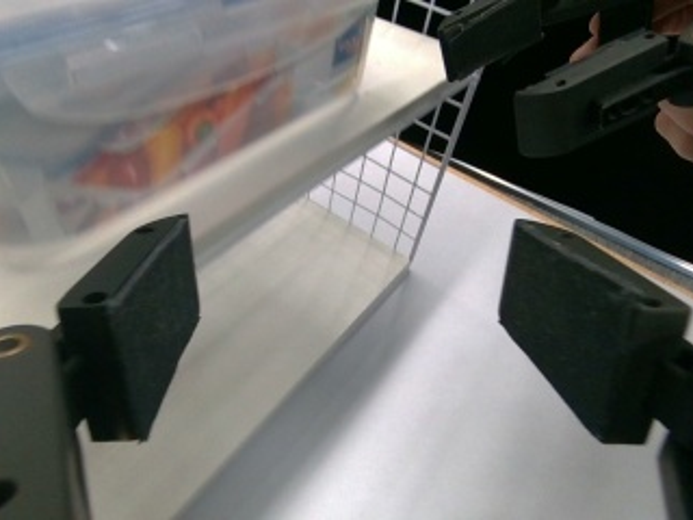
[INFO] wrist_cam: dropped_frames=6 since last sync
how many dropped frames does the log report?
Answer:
The log reports 6 dropped frames since the last sync.
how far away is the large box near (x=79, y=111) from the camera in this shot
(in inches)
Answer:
approx. 4.6 inches
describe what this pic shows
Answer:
A wrist or gripper camera view of black jaws in front of a pale shelf with a wire mesh side and a clear plastic container on it, with part of a second black gripper and someone's fingers at the upper right.
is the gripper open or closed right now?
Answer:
It's open, with a wide gap between the two black jaws.
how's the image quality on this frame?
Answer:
Soft, with some blur at upper left.
